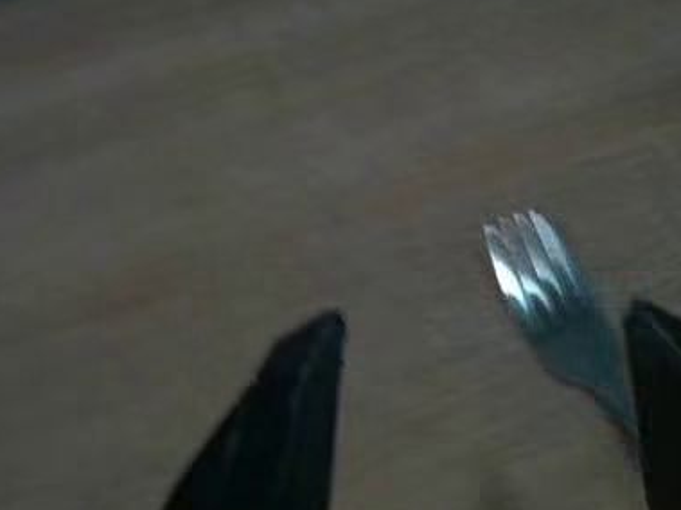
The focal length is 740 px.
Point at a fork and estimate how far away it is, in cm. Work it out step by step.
Position in the image: (556, 313)
Edges: (530, 346), (598, 309)
Span in the image = √((598 − 530)² + (346 − 309)²) = 77 px
True span ≈ 2.1 cm
Depth = focal length × true span ÷ span in the image = 740 × 2.1 ÷ 77 = 20.2 cm
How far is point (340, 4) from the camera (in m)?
0.325
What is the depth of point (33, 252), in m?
0.240
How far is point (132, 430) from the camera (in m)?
0.194
